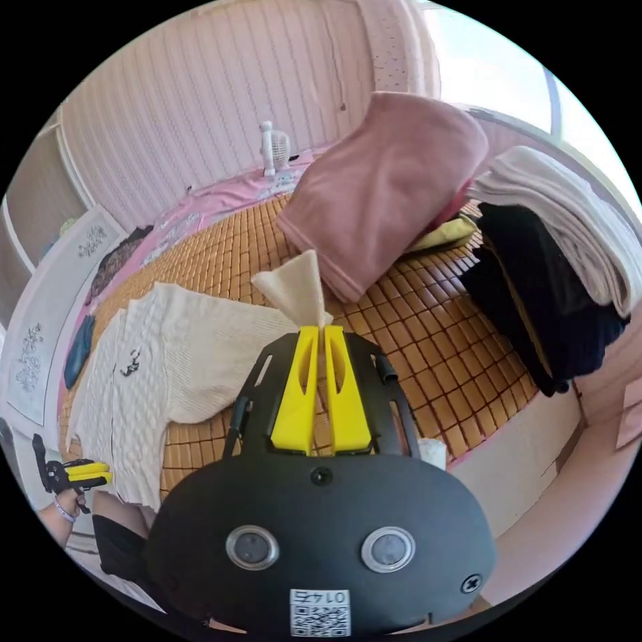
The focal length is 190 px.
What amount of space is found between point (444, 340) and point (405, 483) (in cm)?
25.5

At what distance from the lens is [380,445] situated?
54 millimetres

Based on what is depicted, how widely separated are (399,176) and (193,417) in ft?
1.456

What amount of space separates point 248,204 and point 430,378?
2.666ft

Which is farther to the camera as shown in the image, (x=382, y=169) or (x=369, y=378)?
(x=382, y=169)

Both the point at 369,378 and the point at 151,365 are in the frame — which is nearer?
the point at 369,378

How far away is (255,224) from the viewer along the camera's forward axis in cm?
53.0

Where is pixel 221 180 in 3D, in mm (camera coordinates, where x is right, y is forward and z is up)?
(-793, 1163, 1124)

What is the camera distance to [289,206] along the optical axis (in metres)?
0.310

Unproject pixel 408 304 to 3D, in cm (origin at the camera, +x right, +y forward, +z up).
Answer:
(13.9, 28.5, 2.8)

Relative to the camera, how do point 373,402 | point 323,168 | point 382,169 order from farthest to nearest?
point 323,168, point 382,169, point 373,402

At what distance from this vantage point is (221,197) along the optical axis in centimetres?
82.4

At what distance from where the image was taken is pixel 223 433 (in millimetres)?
218

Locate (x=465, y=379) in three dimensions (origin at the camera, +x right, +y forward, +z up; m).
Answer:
(0.193, 0.205, -0.077)

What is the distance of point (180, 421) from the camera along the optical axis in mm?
220

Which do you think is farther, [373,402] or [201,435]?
[201,435]

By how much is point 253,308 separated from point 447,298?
33.0cm

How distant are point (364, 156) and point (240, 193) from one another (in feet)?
2.628

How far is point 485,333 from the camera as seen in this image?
0.230 metres

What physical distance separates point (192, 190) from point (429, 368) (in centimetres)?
203.1

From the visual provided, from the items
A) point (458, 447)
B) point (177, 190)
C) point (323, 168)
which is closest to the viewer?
point (458, 447)

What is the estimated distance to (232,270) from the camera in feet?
1.357

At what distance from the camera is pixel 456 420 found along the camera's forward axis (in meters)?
0.182
